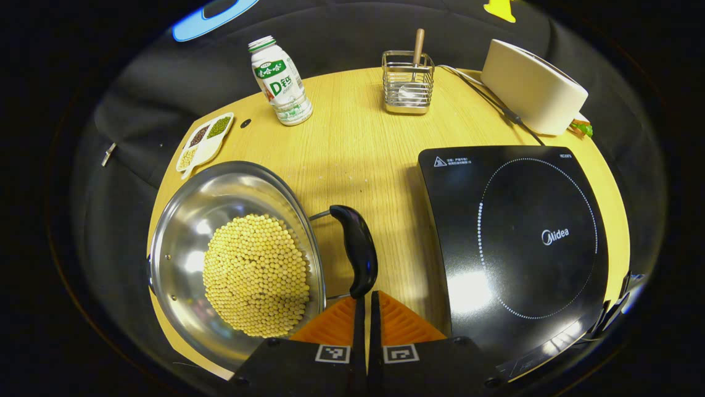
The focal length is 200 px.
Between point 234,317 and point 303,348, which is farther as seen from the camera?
point 234,317

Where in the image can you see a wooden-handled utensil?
[418,47]

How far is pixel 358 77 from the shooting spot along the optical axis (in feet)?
1.283

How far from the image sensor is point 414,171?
244mm

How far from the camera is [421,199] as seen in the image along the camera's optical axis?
0.733ft

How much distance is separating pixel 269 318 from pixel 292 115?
350mm

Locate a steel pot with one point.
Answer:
(182,225)

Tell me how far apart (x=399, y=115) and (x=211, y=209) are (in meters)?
0.338

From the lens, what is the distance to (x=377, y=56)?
1.299 feet

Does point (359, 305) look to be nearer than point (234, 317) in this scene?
Yes

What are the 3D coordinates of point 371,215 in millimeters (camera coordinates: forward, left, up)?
(228, -21, -23)

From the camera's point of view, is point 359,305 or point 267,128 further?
point 267,128

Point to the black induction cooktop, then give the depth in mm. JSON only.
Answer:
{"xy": [526, 238], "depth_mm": 126}

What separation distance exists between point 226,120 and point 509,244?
571 mm

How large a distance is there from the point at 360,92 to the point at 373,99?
1.71 inches

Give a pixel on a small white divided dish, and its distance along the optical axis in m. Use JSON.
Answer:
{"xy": [205, 142], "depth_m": 0.349}

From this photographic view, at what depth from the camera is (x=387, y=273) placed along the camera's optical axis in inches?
7.51

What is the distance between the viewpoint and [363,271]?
0.407ft

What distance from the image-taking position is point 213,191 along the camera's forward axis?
0.218 m

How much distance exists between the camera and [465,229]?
0.475ft

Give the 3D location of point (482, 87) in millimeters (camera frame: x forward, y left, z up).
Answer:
(317, -297, 301)

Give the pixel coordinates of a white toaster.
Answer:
[531, 93]

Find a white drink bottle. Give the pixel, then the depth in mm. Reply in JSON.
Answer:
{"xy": [280, 79], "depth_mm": 235}
